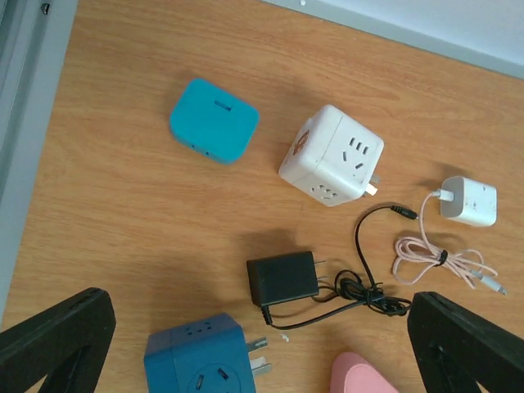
**The white charger plug @ x=333, y=155 is on the left or the right of the end effector?**
Right.

**Find the depth of the white charger plug @ x=333, y=155.**
24 cm.

